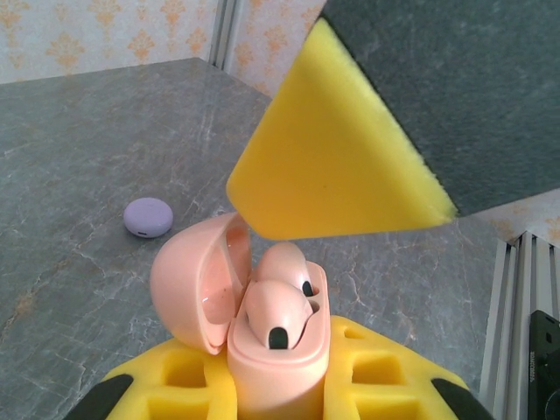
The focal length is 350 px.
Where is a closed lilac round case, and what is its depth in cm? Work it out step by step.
Position in the image: (148, 218)
Edges: (122, 217), (172, 217)
Size in pixels = 172 - 122 = 50 px
Actual size ~ 4.9 cm
Distance = focal length * actual size / size in pixels = 350 * 4.9 / 50 = 34.3 cm
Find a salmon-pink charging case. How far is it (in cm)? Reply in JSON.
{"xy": [278, 364], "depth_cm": 5.9}
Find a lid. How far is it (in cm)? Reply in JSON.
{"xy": [195, 279], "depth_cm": 6.0}
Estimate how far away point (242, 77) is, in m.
0.810
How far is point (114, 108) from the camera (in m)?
0.520
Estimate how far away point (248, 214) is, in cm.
7.2
